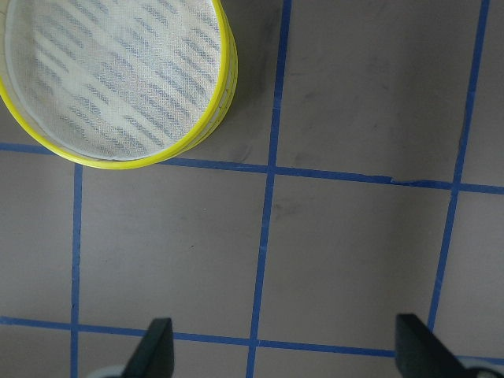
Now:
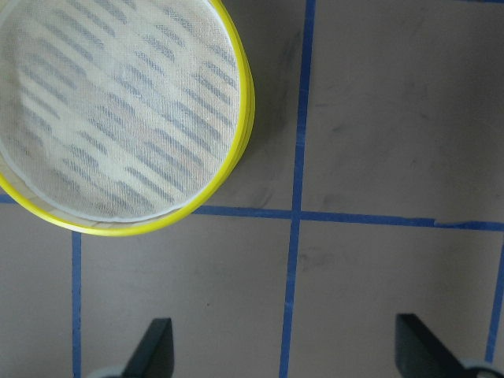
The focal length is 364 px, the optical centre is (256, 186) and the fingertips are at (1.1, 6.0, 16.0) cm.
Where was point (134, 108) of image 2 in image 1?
[132, 65]
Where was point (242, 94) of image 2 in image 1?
[222, 55]
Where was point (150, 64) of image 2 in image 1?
[147, 28]
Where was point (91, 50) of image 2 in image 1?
[97, 14]
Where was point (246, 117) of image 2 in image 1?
[225, 75]
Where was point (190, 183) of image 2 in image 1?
[178, 130]
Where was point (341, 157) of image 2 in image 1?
[312, 121]
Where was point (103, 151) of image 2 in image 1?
[105, 101]
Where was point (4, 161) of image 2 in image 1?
[21, 104]
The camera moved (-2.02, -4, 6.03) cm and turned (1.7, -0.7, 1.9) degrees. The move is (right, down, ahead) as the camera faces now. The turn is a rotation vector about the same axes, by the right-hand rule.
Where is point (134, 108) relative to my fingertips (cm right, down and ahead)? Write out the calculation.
Same point in image 1: (132, 65)
Lens distortion: small
Corrected for the turn = (132, 65) rotated by (-1.7, 0.7, -1.9) degrees = (134, 81)
Disparity in y = 81 - 108 = -27 px
Pixels from centre = 81 - 186 = -105 px
Depth = (focal length × move down - pixels from centre × move ahead) / disparity = (364 × (-4) - (-105) × 6.03) / (-27) = (-1456 - (-633.15)) / (-27) = -822.85 / (-27) = 30.5 cm
Right of the camera = (x - centre x) × depth / focal length = (134 - 256) × 30.5 / 364 = -10.2 cm
Down from the camera = (y - centre y) × depth / focal length = (108 - 186) × 30.5 / 364 = -6.5 cm
From the fingertips = (right, down, depth) - fingertips = (-10.2, -6.5, 30.5) - (1.1, 6.0, 16.0) = (-11.3, -12.5, 14.5) cm
Between the fingers? no
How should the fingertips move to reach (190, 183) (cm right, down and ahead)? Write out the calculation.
Same point in image 1: (178, 130)
Lens distortion: small
Corrected for the turn = (178, 130) rotated by (-1.7, 0.7, -1.9) degrees = (181, 144)
Disparity in y = 144 - 183 = -39 px
Pixels from centre = 144 - 186 = -42 px
Depth = (focal length × move down - pixels from centre × move ahead) / disparity = (364 × (-4) - (-42) × 6.03) / (-39) = (-1456 - (-253.26)) / (-39) = -1202.74 / (-39) = 30.8 cm
Right of the camera = (x - centre x) × depth / focal length = (190 - 256) × 30.8 / 364 = -5.6 cm
Down from the camera = (y - centre y) × depth / focal length = (183 - 186) × 30.8 / 364 = -0.3 cm
From the fingertips = (right, down, depth) - fingertips = (-5.6, -0.3, 30.8) - (1.1, 6.0, 16.0) = (-6.7, -6.3, 14.8) cm
Between the fingers? no
